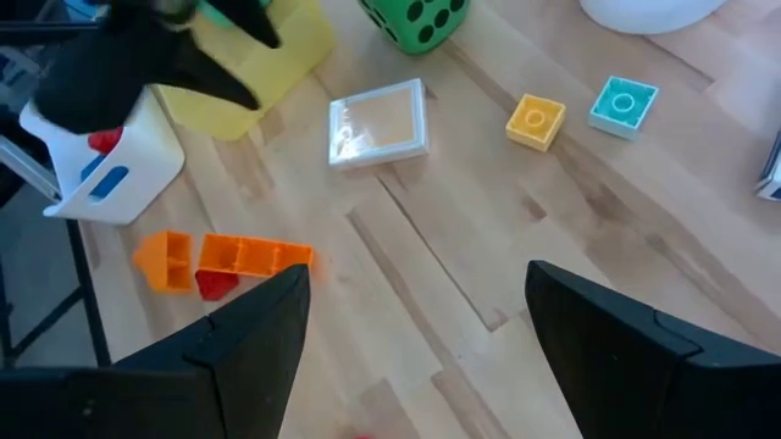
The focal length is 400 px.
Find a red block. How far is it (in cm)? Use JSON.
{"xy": [217, 282], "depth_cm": 38.1}
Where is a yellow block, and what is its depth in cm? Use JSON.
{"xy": [538, 116], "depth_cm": 29.6}
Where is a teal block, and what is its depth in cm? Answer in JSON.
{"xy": [625, 101], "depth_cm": 27.5}
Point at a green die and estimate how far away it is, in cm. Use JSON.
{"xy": [416, 22], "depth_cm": 33.1}
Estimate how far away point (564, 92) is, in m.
0.31
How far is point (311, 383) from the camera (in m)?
0.34
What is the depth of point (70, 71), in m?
0.18
